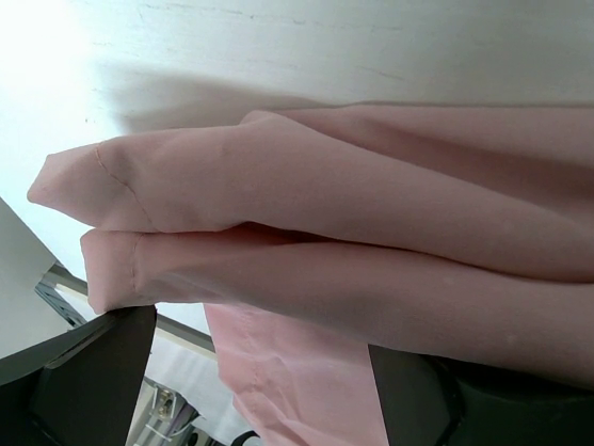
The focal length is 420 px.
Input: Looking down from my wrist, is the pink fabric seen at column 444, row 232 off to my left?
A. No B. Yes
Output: A
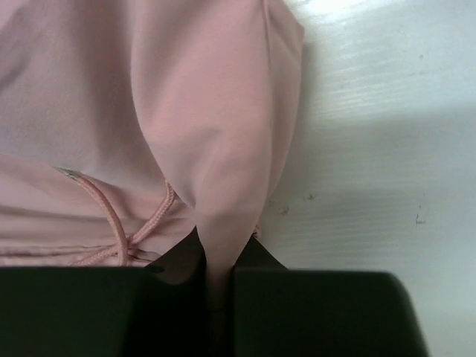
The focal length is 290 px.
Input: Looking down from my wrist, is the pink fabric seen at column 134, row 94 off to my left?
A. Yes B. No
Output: A
